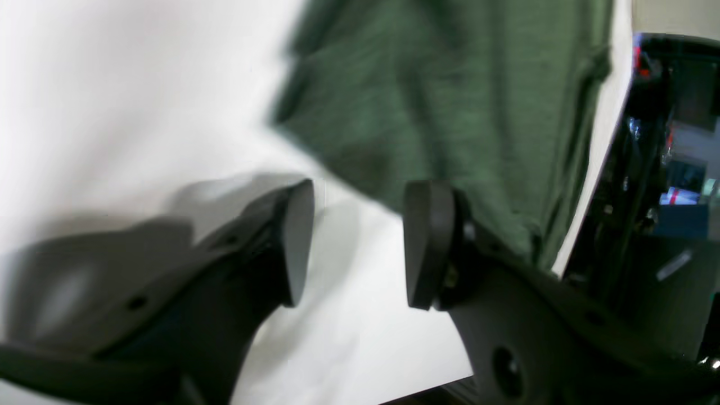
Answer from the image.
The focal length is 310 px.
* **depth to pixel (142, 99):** 0.086 m
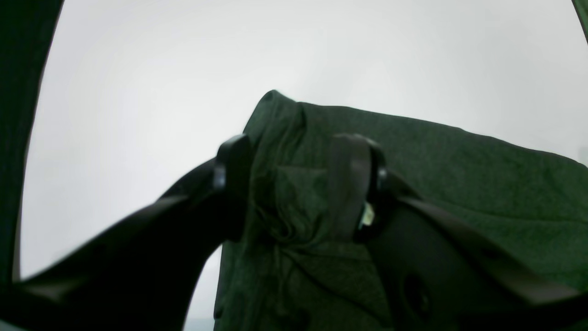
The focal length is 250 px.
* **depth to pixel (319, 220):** 0.164 m
